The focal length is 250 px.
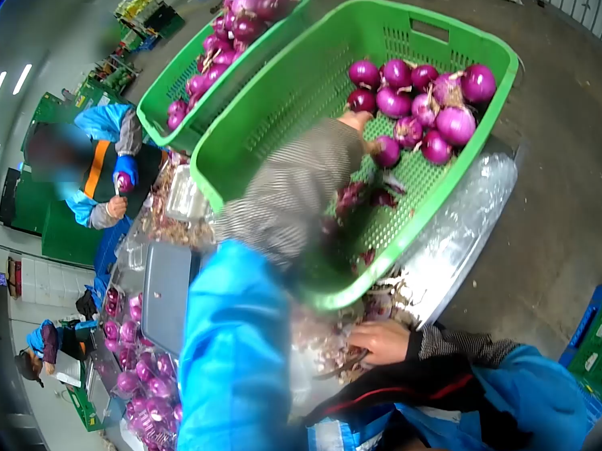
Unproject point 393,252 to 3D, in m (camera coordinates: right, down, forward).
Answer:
(0.108, 0.032, 0.274)

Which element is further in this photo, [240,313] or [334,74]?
[334,74]

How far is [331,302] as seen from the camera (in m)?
0.294

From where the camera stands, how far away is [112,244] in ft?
7.296

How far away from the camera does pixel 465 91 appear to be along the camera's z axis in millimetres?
362

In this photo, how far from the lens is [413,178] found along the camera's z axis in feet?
1.826

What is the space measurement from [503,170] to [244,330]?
0.564 m

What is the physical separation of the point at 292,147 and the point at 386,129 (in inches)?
16.62

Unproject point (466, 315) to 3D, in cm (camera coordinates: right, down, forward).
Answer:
(81.1, 45.5, 96.4)

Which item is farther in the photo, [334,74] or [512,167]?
[334,74]

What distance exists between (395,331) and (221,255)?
0.309m

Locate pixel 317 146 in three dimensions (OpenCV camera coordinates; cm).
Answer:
(2.0, -10.0, 30.1)

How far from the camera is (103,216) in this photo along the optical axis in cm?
77.0

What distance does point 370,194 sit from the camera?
58.7cm

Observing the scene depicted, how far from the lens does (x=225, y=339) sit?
198 millimetres

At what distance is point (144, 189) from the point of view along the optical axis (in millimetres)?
890

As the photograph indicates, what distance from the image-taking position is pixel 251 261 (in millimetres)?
241

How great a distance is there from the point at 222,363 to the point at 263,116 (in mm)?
494

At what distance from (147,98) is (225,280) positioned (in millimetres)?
806

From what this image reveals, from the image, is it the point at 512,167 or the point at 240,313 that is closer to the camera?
the point at 240,313

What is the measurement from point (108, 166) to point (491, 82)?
1.197m

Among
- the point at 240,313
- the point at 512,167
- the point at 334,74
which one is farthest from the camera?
the point at 334,74

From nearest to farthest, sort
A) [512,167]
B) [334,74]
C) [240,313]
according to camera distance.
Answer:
[240,313] → [512,167] → [334,74]
